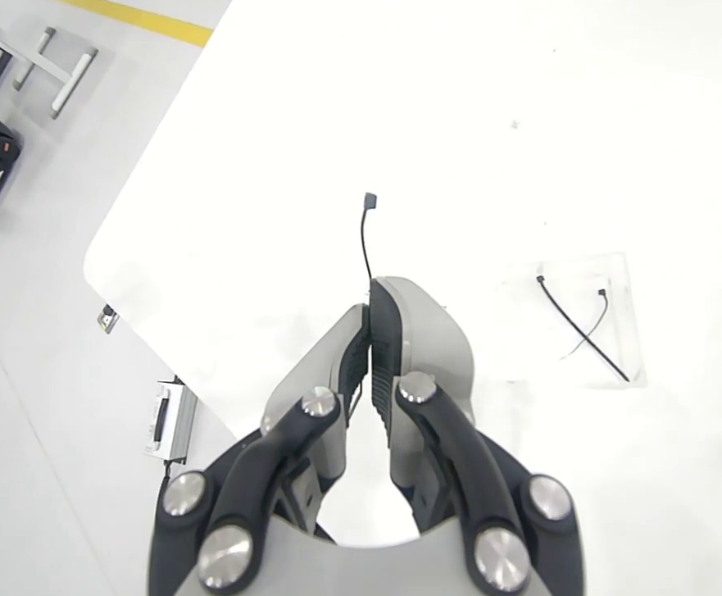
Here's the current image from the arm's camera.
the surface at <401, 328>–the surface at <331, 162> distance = 15 in
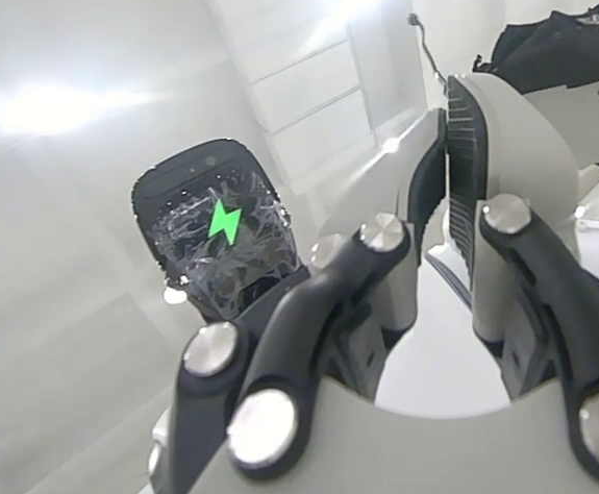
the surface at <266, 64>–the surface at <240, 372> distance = 194 in
